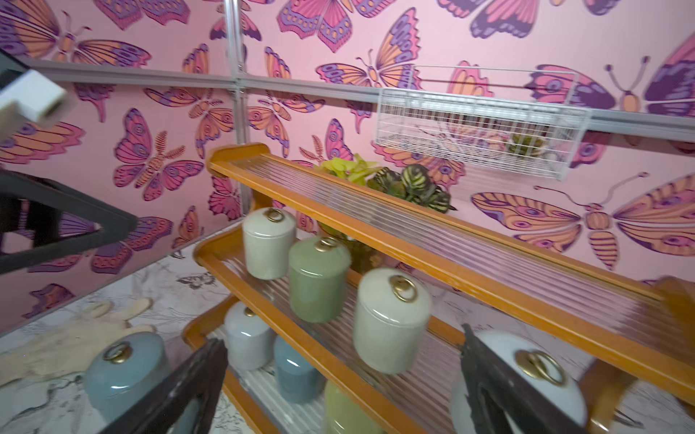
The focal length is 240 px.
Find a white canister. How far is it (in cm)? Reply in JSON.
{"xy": [394, 300], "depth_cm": 23.6}
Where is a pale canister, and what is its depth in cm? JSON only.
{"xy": [249, 333], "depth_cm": 35.5}
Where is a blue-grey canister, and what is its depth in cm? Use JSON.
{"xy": [300, 380], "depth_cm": 33.2}
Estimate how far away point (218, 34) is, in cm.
67.3
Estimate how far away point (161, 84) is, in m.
0.561
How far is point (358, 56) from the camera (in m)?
0.571
